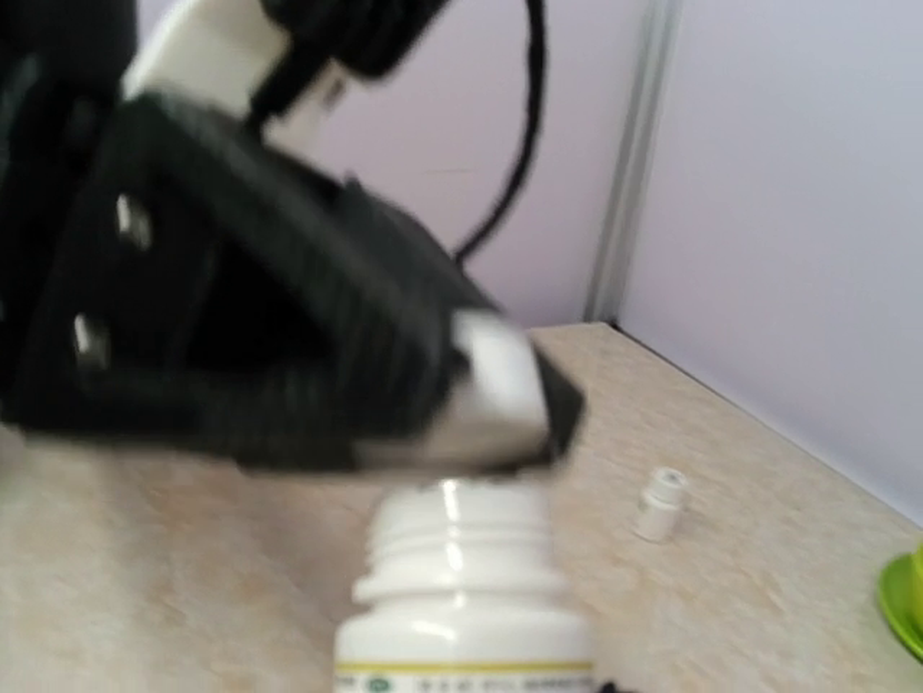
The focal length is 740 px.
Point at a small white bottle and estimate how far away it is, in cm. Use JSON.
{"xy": [661, 508], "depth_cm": 50.9}
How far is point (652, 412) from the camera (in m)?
0.717
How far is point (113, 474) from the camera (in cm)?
50.3
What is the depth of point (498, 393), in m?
0.094
